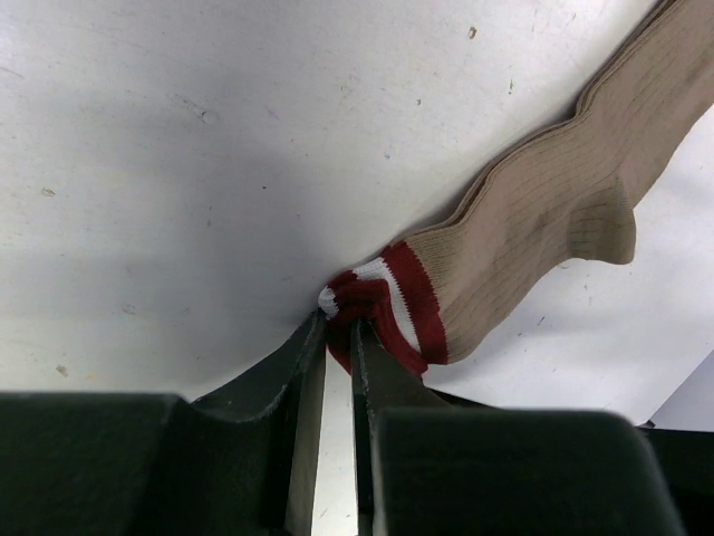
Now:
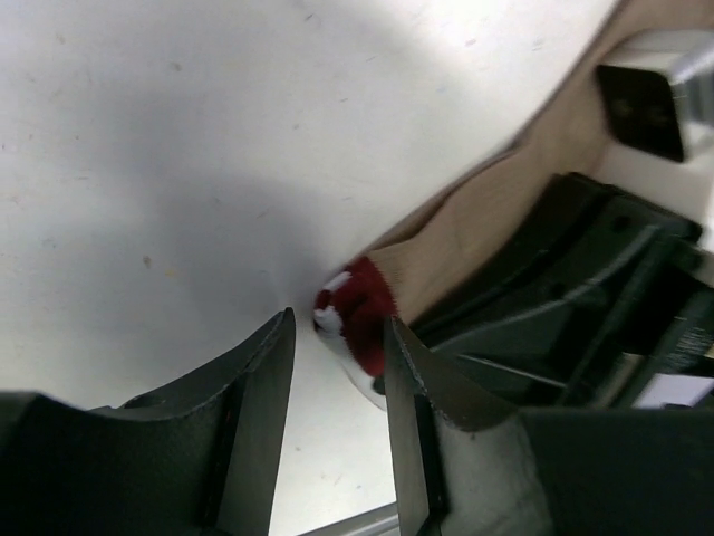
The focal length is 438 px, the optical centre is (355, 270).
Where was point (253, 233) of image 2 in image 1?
[180, 327]
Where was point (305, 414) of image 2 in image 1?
hidden
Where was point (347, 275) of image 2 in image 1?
moved
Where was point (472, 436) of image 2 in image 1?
on the gripper
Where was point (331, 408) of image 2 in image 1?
hidden
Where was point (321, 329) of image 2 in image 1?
moved
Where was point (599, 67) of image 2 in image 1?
moved
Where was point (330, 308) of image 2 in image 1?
moved
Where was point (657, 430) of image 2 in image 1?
on the gripper
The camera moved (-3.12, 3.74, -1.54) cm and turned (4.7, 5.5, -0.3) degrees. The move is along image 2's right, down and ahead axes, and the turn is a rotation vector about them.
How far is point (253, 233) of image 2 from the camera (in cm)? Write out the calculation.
Same point in image 1: (180, 327)
Lens distortion: small
Corrected for the turn = (180, 327) rotated by (-4.7, -5.5, 0.3) degrees = (126, 366)
Shift in y = 366 - 233 = 133 px
Pixels from centre = 366 - 270 = 96 px
Depth = (focal length * move down - pixels from centre * move ahead) / shift = (438 * 3.74 - 96 * (-1.54)) / 133 = (1638.12 - (-147.84)) / 133 = 1785.96 / 133 = 13.4 cm
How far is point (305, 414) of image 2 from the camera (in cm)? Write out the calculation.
Same point in image 1: hidden, so can't triangulate
Depth ≈ 19.6 cm
